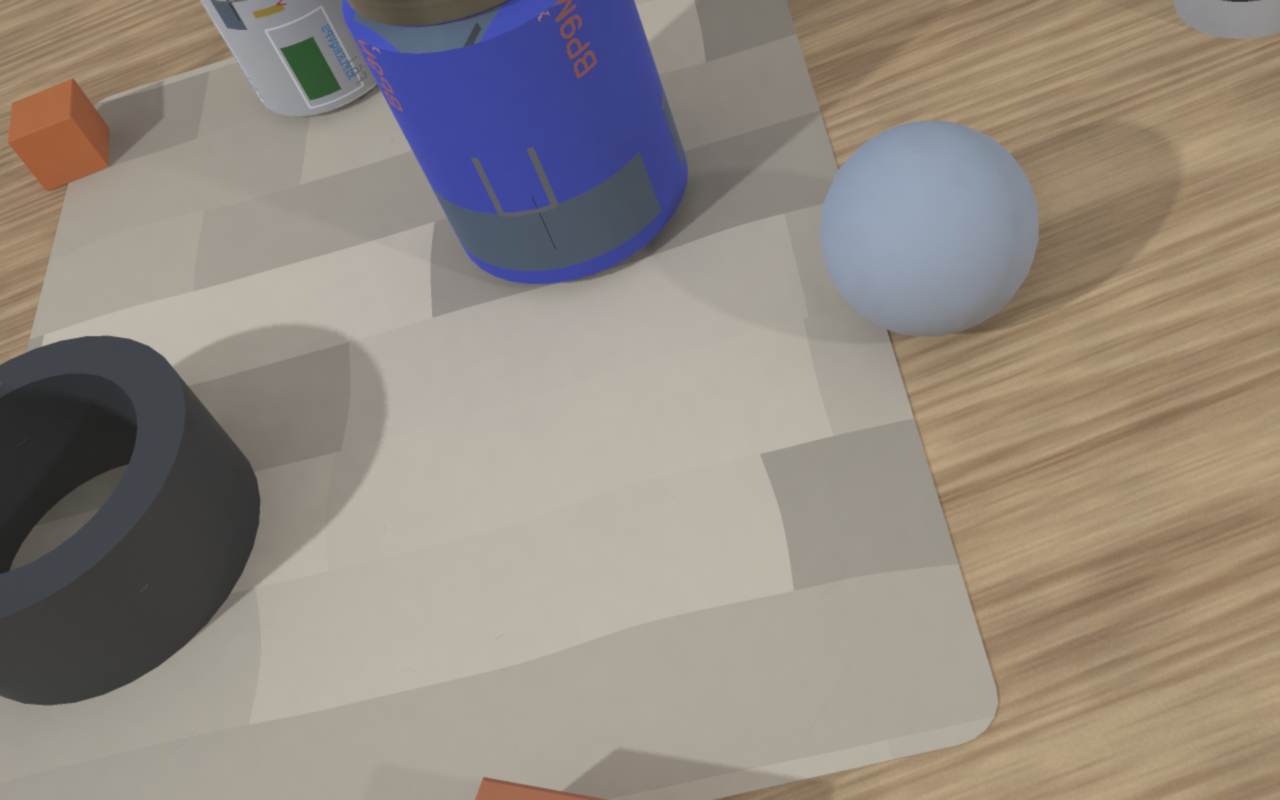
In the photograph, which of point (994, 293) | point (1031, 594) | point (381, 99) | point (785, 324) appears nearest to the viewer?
point (1031, 594)

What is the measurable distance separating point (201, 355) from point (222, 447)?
3.18 inches

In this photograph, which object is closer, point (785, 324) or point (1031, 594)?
point (1031, 594)

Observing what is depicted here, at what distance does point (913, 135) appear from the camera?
1.287 feet

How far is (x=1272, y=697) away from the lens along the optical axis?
33.1cm

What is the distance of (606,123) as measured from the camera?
438 mm

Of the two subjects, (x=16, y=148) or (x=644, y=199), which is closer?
(x=644, y=199)

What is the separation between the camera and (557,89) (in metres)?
0.421

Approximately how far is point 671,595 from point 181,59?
1.301ft

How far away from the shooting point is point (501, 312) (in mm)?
484

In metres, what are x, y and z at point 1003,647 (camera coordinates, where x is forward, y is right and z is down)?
(0.358, 0.092, 0.063)

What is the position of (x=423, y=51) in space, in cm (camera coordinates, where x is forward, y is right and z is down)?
(40.6, -6.2, -10.0)

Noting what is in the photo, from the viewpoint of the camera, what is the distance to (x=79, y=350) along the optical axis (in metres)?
0.456

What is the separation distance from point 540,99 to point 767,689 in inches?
7.24

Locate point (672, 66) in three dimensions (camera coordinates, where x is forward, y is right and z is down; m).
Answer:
(0.543, 0.013, -0.128)

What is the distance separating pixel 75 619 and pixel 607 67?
224mm

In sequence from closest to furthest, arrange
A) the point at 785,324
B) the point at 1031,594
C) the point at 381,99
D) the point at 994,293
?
the point at 1031,594 → the point at 994,293 → the point at 785,324 → the point at 381,99

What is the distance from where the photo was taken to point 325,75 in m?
0.569

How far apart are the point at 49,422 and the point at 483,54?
19.4 centimetres

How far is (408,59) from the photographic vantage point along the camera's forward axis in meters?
0.411

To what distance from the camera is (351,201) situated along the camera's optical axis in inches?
21.49

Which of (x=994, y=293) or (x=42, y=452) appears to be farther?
(x=42, y=452)

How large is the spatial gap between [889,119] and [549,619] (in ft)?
0.709
